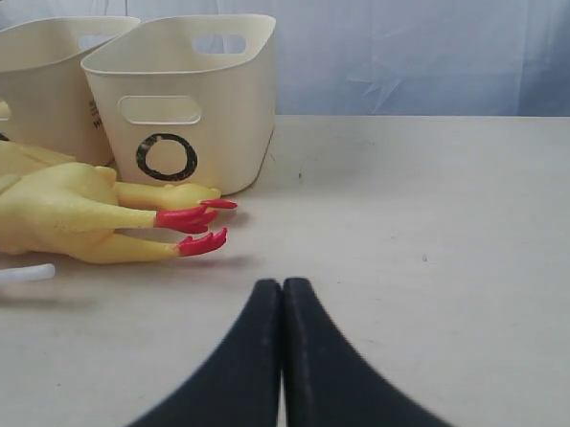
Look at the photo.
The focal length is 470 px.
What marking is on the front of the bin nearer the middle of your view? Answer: A dark ring
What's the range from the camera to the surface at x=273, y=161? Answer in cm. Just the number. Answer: 58.8
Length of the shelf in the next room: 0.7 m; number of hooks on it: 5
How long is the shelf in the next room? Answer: The shelf in the next room is 0.7 m long.
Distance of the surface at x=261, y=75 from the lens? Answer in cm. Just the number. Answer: 49.4
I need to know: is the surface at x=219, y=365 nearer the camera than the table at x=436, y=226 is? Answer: yep
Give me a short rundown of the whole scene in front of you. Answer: My dark gripper is pointing over a light-coloured table whose right side is mostly empty. On the left, yellow rubbery things with red ends lie in front of two cream bins with handle cut-outs. Part of a white object pokes in at the left edge, and a pale bluish surface is behind the table.
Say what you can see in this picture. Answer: I see a pale tabletop with two beige bins at the back left, yellow rubbery items with red tips in front of them, and the dark tips of my gripper at the bottom.
